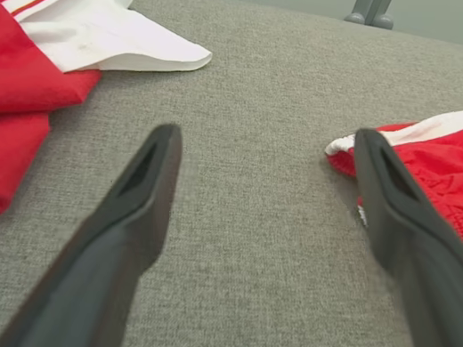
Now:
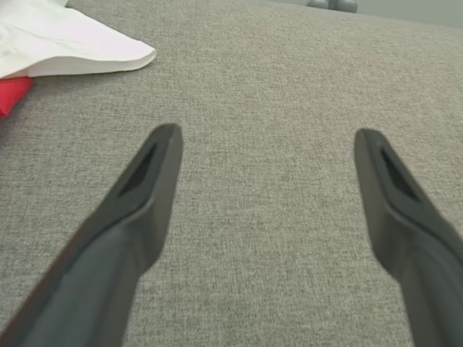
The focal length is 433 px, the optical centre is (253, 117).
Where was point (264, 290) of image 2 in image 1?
[309, 280]
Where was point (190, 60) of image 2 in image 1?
[241, 64]
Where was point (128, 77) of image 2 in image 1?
[185, 77]
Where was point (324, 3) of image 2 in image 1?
[361, 19]
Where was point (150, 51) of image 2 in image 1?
[206, 54]
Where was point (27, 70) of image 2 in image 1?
[99, 64]
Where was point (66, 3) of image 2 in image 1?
[129, 5]
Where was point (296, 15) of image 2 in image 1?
[339, 29]
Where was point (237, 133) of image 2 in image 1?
[285, 135]
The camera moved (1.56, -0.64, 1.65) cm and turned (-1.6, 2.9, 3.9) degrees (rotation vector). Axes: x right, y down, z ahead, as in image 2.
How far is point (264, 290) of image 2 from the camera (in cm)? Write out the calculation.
Match in image 1: (309, 280)
Lens distortion: small
Without the rotation = (309, 280) rotated by (1.6, -2.9, -3.9) degrees = (297, 262)
Parallax in x = 297 − 264 = 33 px
Pixels from centre = 297 − 253 = 44 px
Depth = (focal length × move right − pixels from centre × move ahead) ÷ parallax = (433 × 1.56 − 44 × 1.65) ÷ 33 = (675.48 − 72.6) ÷ 33 = 602.88 ÷ 33 = 18.3 cm
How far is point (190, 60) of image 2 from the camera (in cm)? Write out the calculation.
Match in image 1: (241, 64)
Lens distortion: small
Without the rotation = (241, 64) rotated by (1.6, -2.9, -3.9) degrees = (215, 53)
Parallax in x = 215 − 190 = 25 px
Pixels from centre = 215 − 253 = -38 px
Depth = (focal length × move right − pixels from centre × move ahead) ÷ parallax = (433 × 1.56 − (-38) × 1.65) ÷ 25 = (675.48 − (-62.7)) ÷ 25 = 738.18 ÷ 25 = 29.5 cm
